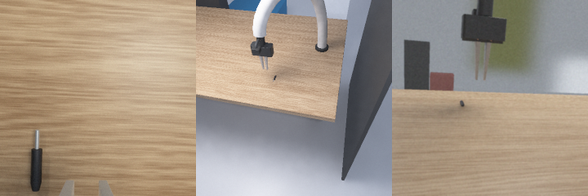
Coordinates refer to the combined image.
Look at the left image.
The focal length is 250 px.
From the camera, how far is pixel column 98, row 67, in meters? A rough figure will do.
0.23 meters
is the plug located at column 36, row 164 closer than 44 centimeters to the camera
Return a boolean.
True
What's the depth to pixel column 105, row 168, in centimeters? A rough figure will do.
23 centimeters
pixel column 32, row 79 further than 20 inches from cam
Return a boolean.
False
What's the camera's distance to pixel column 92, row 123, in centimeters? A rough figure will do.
23 centimeters
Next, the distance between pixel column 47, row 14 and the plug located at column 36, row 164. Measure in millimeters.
136 millimeters
